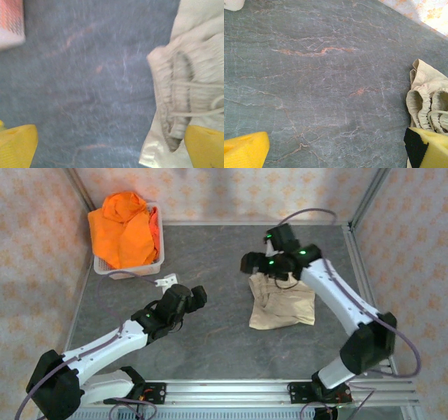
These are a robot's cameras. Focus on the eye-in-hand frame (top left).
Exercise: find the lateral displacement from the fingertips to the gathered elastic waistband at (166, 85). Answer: right 8.5 cm
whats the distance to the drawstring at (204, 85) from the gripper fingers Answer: ~16.2 cm
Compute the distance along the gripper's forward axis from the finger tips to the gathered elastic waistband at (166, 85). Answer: ~12.9 cm
